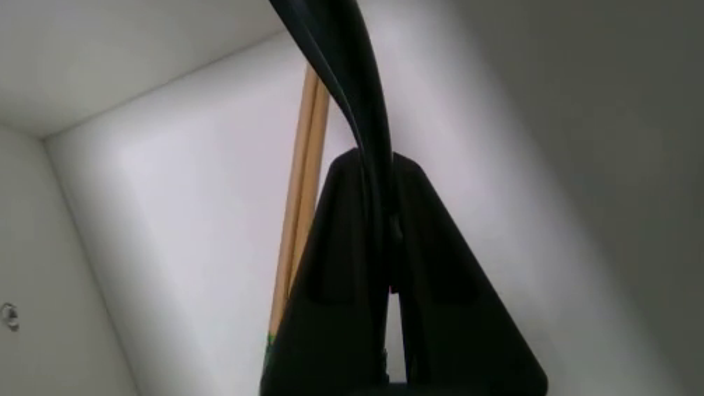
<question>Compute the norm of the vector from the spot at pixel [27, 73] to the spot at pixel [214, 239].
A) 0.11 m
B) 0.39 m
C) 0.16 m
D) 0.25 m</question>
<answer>A) 0.11 m</answer>
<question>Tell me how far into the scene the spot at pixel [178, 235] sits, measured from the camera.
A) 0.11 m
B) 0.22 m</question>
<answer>B) 0.22 m</answer>
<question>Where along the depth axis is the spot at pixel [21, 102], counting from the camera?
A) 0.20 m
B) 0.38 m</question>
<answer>A) 0.20 m</answer>
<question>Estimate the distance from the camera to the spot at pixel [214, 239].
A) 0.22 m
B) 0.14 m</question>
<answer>A) 0.22 m</answer>
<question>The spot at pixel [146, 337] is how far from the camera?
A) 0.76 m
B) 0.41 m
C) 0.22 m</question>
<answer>C) 0.22 m</answer>
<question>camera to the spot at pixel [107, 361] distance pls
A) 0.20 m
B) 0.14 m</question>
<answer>A) 0.20 m</answer>
